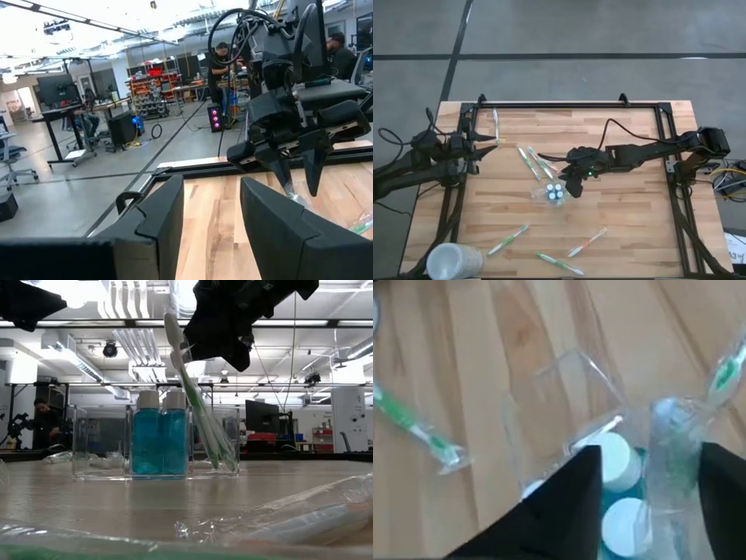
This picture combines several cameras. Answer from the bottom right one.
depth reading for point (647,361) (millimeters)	308
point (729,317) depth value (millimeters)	292
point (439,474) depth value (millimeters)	351
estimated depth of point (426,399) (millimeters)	392
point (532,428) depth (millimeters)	330
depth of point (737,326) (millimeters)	286
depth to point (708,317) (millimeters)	299
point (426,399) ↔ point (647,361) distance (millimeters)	196
